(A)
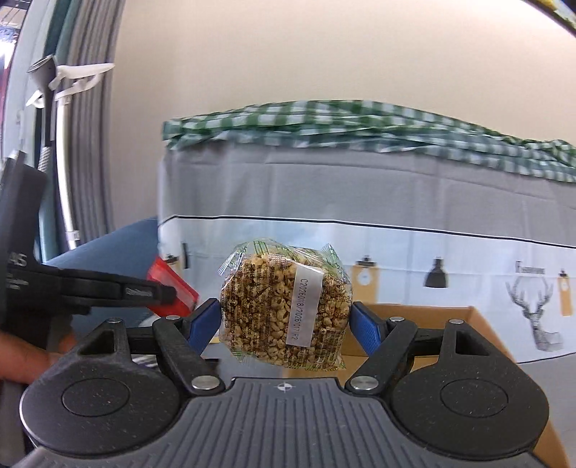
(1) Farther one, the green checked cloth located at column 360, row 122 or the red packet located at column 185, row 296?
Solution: the green checked cloth
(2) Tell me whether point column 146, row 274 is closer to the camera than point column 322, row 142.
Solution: yep
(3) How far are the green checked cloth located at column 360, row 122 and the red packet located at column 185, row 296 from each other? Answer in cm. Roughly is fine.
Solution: ~51 cm
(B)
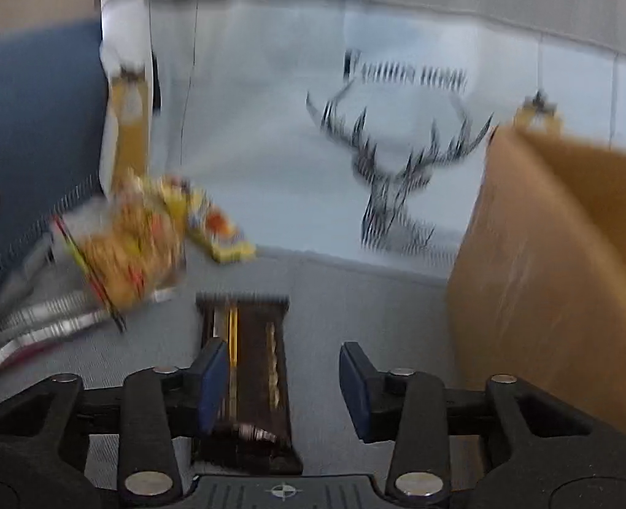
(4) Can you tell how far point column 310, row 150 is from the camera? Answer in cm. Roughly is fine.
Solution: ~44 cm
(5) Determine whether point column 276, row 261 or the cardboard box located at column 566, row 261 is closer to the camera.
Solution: the cardboard box located at column 566, row 261
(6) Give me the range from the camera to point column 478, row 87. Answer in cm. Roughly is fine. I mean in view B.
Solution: ~43 cm
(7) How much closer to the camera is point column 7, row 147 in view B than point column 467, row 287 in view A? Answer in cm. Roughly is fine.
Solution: 26 cm
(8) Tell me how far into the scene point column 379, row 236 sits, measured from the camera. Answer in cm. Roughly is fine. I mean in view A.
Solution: ~56 cm
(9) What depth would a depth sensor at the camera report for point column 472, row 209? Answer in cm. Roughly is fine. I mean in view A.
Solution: ~52 cm
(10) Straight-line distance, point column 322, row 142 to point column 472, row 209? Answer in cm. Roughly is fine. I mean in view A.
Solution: ~39 cm
